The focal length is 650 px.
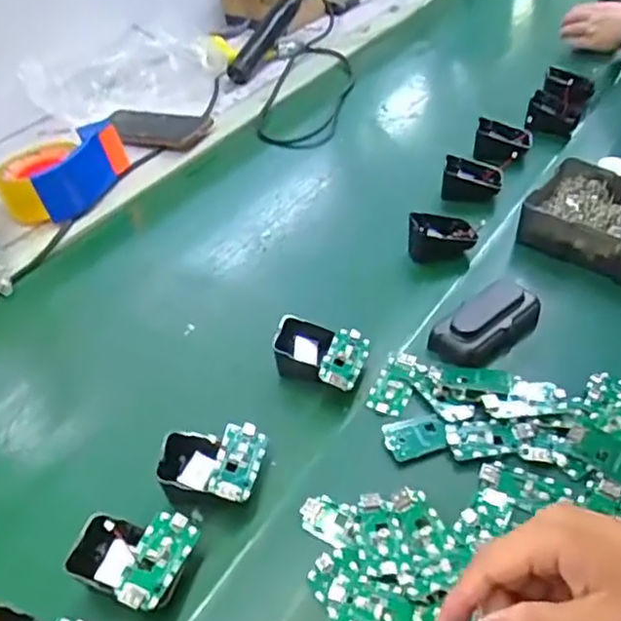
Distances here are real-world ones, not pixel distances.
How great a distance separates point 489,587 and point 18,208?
64.5 centimetres

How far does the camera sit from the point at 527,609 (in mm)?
296

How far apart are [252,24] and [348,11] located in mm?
180

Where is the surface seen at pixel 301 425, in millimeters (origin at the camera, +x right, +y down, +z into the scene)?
(-7, 92, 518)

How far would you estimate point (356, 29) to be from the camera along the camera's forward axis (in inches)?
46.99

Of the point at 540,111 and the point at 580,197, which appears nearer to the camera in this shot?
the point at 580,197

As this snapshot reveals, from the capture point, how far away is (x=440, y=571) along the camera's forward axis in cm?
40.0

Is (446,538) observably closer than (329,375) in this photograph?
Yes

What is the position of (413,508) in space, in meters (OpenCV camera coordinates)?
(0.071, 0.136, 0.445)

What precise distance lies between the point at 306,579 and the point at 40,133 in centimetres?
78.2

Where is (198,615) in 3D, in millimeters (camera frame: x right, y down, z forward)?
(-72, 197, 417)

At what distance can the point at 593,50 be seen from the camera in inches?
40.75

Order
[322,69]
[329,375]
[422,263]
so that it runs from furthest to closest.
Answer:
1. [322,69]
2. [422,263]
3. [329,375]

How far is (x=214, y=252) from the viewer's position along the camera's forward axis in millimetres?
708

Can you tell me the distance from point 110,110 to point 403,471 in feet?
2.410

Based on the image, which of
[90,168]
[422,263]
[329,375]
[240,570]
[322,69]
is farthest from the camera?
[322,69]

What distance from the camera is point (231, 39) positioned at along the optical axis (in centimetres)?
123.3

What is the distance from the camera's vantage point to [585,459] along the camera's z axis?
0.471m

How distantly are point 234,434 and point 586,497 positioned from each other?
0.841 feet

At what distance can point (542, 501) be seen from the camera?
0.454m

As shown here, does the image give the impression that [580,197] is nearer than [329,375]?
No

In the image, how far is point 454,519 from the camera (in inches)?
17.37

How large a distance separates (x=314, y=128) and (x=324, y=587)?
2.143ft
